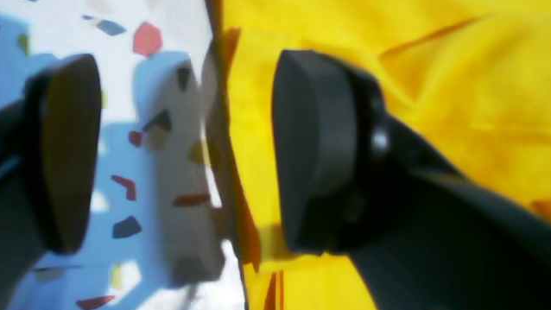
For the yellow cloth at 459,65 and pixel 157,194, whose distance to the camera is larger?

yellow cloth at 459,65

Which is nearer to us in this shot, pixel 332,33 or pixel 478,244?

pixel 478,244

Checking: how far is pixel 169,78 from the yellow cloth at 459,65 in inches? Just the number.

4.6

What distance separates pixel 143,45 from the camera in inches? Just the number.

6.9

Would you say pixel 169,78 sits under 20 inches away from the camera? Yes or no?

Yes

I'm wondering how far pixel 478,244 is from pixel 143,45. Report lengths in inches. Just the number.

5.6

